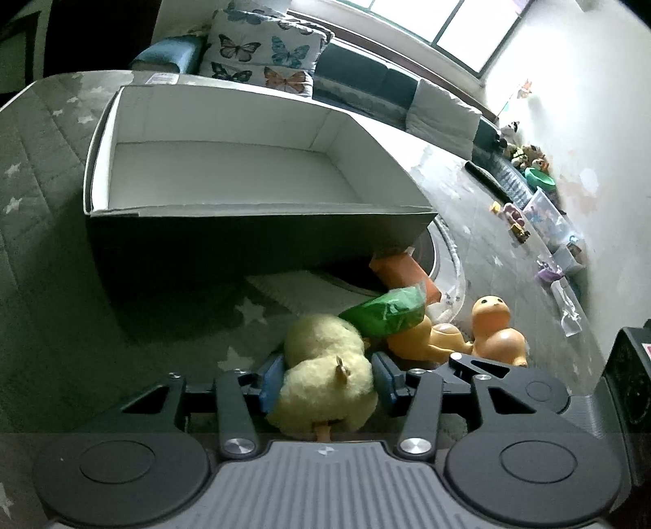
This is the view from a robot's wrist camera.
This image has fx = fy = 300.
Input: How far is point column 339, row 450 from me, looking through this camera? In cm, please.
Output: Roughly 5.6 centimeters from the viewpoint.
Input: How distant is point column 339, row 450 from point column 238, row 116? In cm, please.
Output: It comes to 33.2 centimeters.
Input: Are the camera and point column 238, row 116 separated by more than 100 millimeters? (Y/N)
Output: Y.
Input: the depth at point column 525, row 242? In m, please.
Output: The camera is 0.559 meters from point column 525, row 242.
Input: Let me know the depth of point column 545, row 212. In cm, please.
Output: The depth is 164.7 centimeters.
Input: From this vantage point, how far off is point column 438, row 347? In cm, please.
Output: 21.5 centimeters or so.
